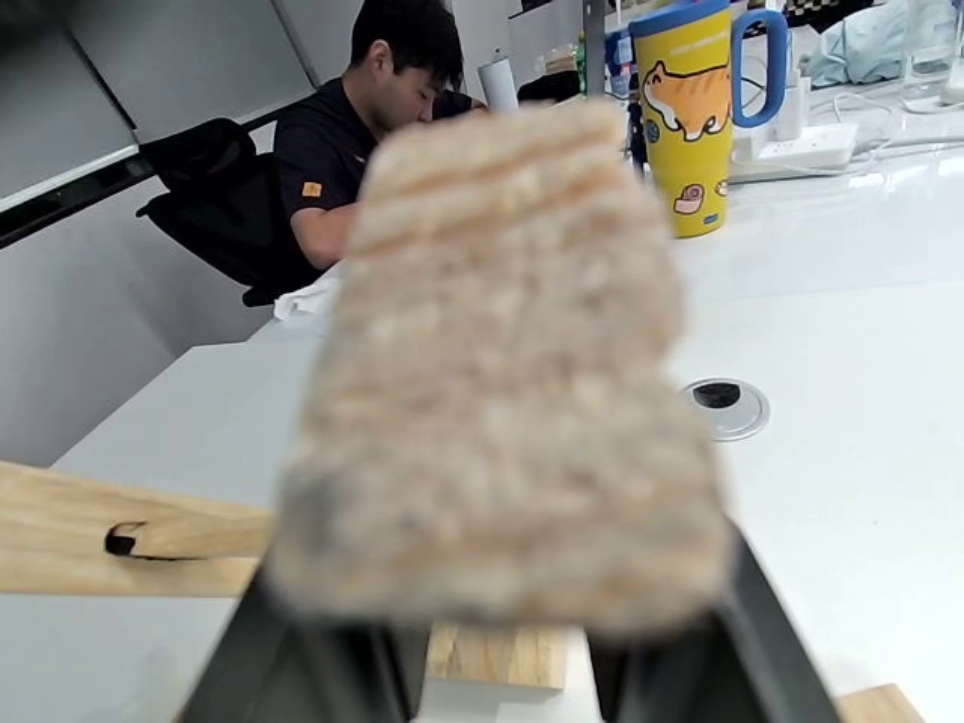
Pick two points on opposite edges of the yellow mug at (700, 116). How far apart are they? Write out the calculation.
Real size: about 13.0 cm
Edges: (643, 125), (779, 105)
Size in the image = sqrt((779 - 643)^2 + (125 - 105)^2) = 137 px
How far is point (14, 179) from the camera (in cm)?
127.2
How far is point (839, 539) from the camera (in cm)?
22.2
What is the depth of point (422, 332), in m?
0.068
